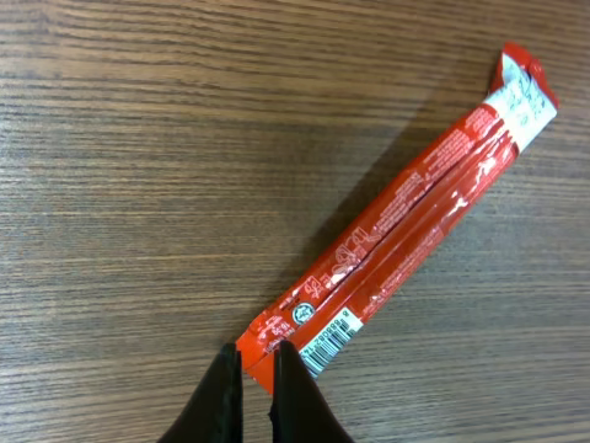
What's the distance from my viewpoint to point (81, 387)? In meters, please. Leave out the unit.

0.125

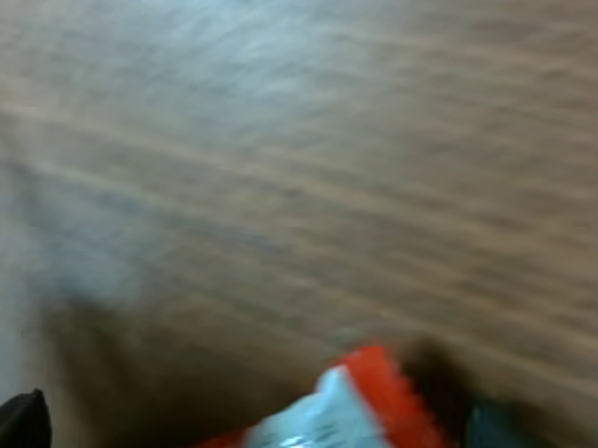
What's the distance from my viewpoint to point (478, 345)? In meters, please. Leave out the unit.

0.099

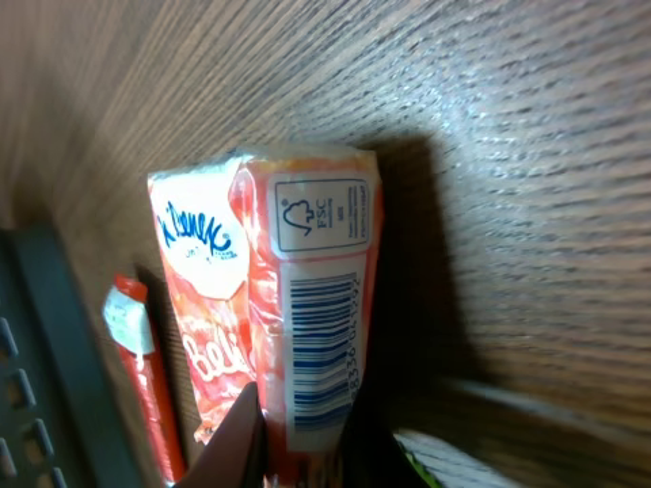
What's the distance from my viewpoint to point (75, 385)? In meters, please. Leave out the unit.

0.303

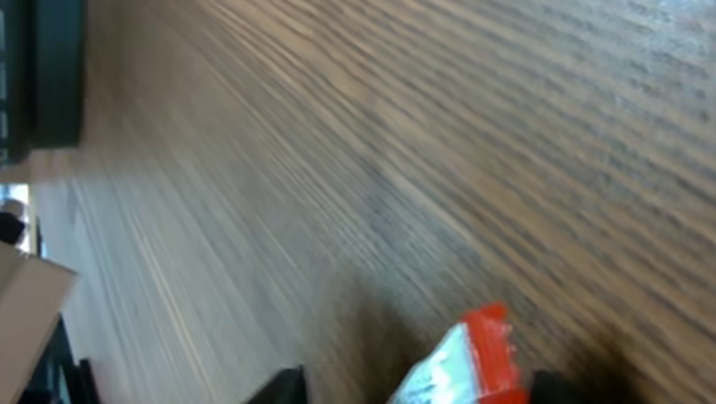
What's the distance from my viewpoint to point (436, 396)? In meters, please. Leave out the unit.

0.084

